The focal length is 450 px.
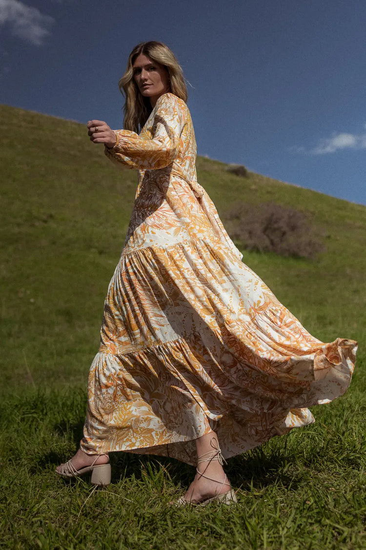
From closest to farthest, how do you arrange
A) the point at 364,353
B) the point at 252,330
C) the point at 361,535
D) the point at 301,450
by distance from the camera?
the point at 361,535 < the point at 252,330 < the point at 301,450 < the point at 364,353

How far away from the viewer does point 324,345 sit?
2021 millimetres

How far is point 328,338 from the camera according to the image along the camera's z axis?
6328 mm

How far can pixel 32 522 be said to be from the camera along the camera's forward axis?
2.12 metres

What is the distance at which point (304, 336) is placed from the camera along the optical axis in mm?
2170

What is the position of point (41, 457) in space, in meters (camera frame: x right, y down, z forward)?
(-0.95, 1.22, 3.02)

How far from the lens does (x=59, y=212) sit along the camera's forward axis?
17391 mm

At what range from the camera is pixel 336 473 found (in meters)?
2.36

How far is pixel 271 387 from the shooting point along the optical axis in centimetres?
220

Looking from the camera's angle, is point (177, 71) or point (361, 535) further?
point (177, 71)

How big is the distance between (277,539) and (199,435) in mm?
606

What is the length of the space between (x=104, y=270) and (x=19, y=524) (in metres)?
11.3

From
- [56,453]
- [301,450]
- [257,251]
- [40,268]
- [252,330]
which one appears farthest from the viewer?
[257,251]

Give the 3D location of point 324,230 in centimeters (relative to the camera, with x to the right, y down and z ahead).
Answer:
(675, -212, 2152)

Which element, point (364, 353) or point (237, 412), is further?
point (364, 353)

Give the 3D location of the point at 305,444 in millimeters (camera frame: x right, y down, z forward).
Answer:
(728, 1004, 2670)

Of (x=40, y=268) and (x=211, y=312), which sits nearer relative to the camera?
(x=211, y=312)

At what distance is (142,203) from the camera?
2582 mm

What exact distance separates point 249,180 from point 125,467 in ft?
94.9

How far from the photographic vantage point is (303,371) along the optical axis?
2.02 m

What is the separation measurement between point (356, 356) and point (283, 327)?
10.7ft

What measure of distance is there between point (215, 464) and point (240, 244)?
55.3 ft

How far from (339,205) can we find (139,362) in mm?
29500
